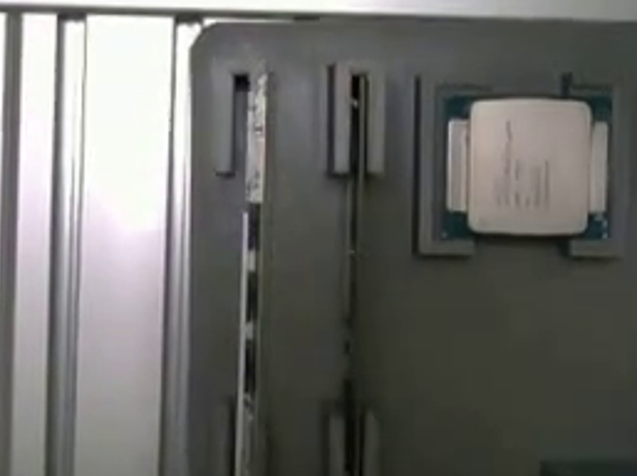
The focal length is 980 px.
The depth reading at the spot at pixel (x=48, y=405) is 33.0 centimetres.
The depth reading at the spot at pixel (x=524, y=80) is 32.9 centimetres.
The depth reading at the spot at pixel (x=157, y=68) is 32.7 centimetres.
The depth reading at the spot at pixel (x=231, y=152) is 32.1 centimetres.
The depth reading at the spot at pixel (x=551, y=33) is 33.1 centimetres.
